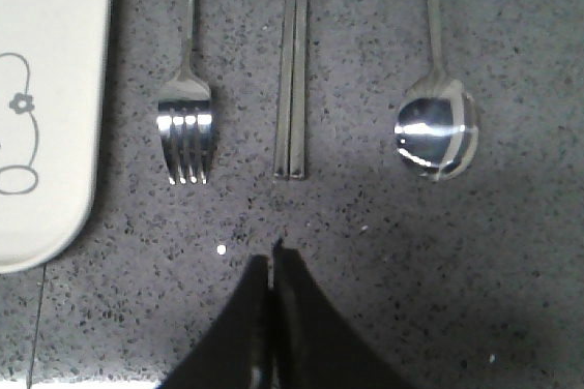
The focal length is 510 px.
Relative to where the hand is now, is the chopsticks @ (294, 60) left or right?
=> right
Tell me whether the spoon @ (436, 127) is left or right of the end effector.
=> right
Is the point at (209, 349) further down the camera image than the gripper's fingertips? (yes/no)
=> yes
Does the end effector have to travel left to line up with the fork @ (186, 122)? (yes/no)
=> yes
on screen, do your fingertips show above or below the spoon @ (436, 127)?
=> below
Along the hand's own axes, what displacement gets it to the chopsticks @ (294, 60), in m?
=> right 0.010 m, up 0.026 m, forward 0.149 m
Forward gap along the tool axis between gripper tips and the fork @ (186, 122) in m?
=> 0.119 m
